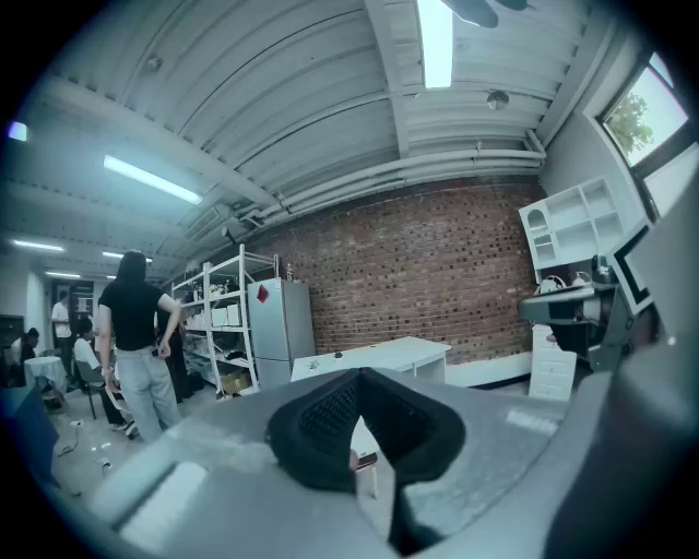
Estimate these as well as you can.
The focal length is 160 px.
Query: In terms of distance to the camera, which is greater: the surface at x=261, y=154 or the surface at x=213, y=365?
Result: surface at x=213, y=365
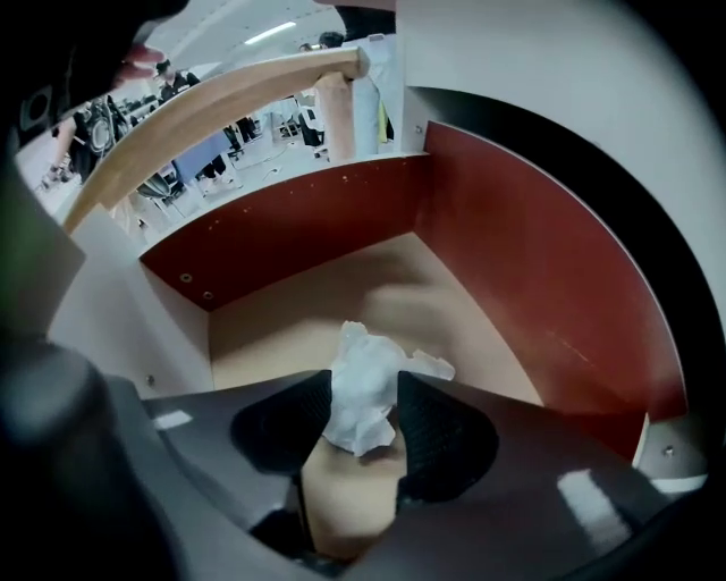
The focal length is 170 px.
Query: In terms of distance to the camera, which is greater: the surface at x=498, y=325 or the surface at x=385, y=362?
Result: surface at x=498, y=325
